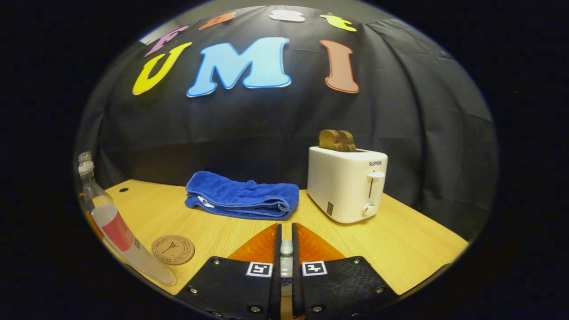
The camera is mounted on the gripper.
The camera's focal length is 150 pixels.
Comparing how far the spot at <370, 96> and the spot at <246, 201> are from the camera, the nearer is the spot at <246, 201>.
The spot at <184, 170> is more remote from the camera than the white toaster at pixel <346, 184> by 7in.
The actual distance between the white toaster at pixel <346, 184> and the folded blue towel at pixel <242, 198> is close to 10in.
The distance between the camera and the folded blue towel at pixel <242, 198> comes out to 14in.
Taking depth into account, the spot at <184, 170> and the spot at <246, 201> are 11in apart.
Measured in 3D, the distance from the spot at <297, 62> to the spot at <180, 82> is 17in.
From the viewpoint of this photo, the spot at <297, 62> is 15in away.
